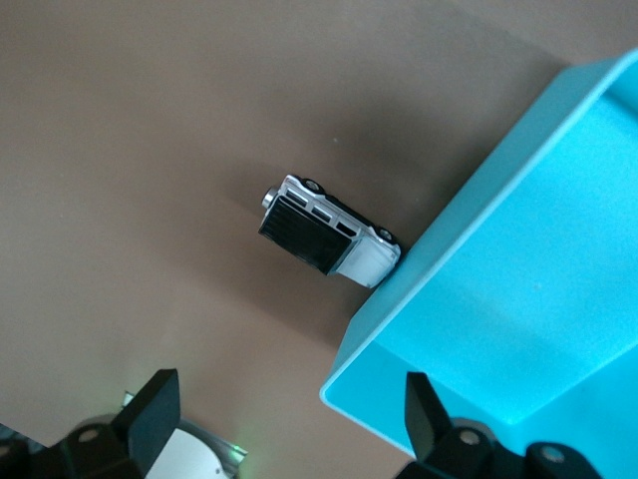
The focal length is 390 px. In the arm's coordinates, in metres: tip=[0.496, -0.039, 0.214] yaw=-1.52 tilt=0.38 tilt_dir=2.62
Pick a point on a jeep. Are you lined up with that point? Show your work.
Jeep: pixel (330, 232)
Going straight down, the gripper lands at: (352, 220)
Error right in the picture ~ -0.015 m
Error up in the picture ~ -0.003 m
Picture right, in the arm's axes = (cos(yaw), sin(yaw)) = (cos(-1.52), sin(-1.52)) = (0.051, -0.999)
Picture up, in the arm's axes = (-sin(yaw), cos(yaw)) = (0.999, 0.051)
Move = error right * picture right + error up * picture up = -0.015 * (0.051, -0.999) + (-0.003) * (0.999, 0.051) = (-0.004, 0.015) m
Target = tip + move = (0.496, -0.039) + (-0.004, 0.015) = (0.492, -0.024) m
Length of the move = sqrt((-0.004)**2 + 0.015**2) = 0.016 m
Lined up (within 0.02 m)? 0.016 < 0.02, so yes
